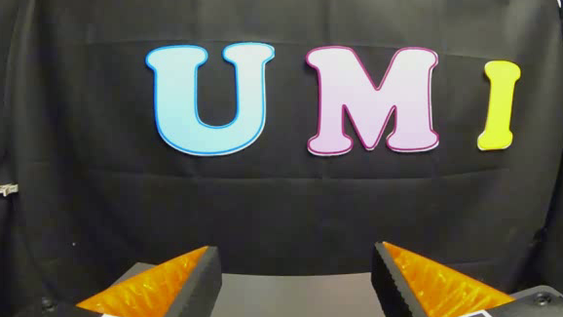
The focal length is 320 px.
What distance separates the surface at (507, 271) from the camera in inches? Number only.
35.2
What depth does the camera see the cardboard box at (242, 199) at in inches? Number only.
Cardboard box not visible
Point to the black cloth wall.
(291, 198)
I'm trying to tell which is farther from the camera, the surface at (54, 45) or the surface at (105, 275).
surface at (105, 275)
